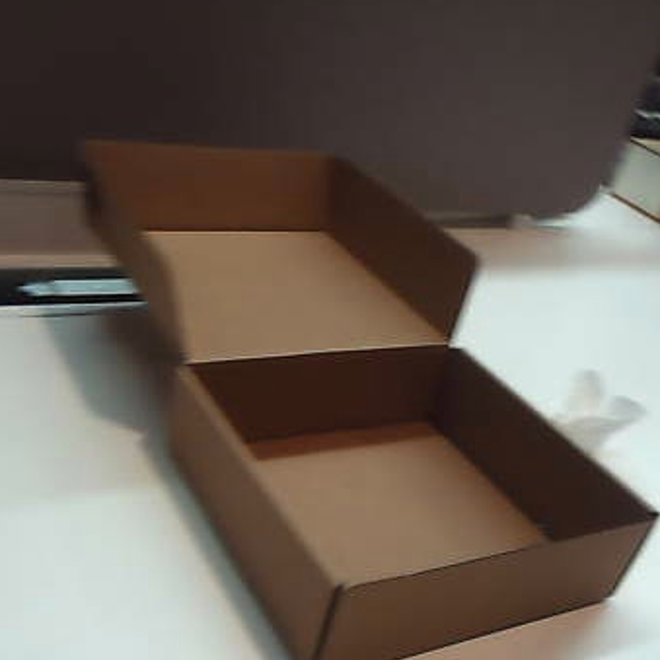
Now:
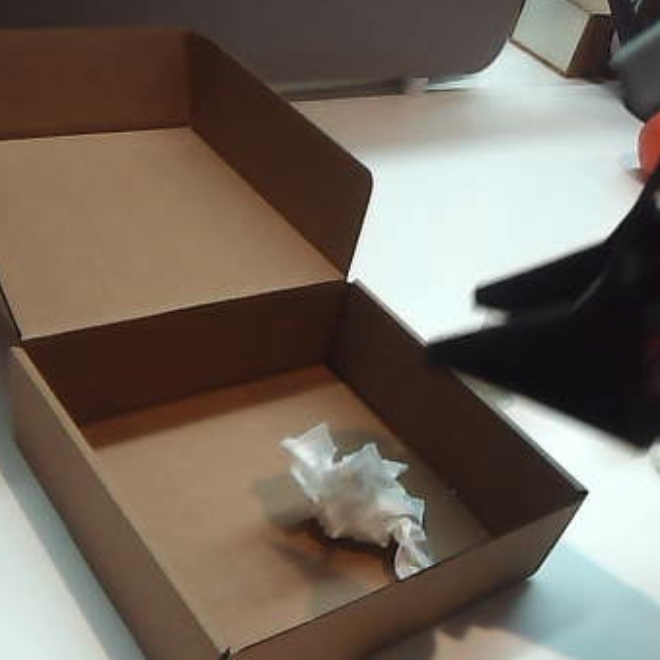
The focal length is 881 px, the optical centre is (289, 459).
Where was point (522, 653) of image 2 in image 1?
[601, 655]
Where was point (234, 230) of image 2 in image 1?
[358, 304]
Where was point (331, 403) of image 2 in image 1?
[434, 450]
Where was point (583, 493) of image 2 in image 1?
[654, 515]
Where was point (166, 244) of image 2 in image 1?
[302, 309]
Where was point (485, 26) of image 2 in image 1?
[584, 168]
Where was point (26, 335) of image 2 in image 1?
[190, 360]
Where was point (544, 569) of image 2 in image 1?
[619, 594]
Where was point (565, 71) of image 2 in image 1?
[659, 217]
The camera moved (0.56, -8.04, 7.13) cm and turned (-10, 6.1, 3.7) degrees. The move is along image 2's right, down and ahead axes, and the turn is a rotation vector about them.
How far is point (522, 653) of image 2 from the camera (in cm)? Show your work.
In image 1: (601, 655)
Lens distortion: small
With the camera's turn undone = (601, 655) rotated by (10, -6.1, -3.7) degrees = (500, 478)
Parallax in y = 478 - 653 = -175 px
Pixels from centre = 478 - 459 = 19 px
Depth = (focal length * move down - pixels from centre * move ahead) / parallax = (881 * (-8.04) - 19 * 7.13) / (-175) = (-7083.24 - 135.47) / (-175) = -7218.71 / (-175) = 41.2 cm
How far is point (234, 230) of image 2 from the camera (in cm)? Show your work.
In image 1: (358, 304)
Lens distortion: small
With the camera's turn undone = (358, 304) rotated by (10, -6.1, -3.7) degrees = (249, 138)
Parallax in y = 138 - 230 = -92 px
Pixels from centre = 138 - 459 = -321 px
Depth = (focal length * move down - pixels from centre * move ahead) / parallax = (881 * (-8.04) - (-321) * 7.13) / (-92) = (-7083.24 - (-2288.73)) / (-92) = -4794.51 / (-92) = 52.1 cm
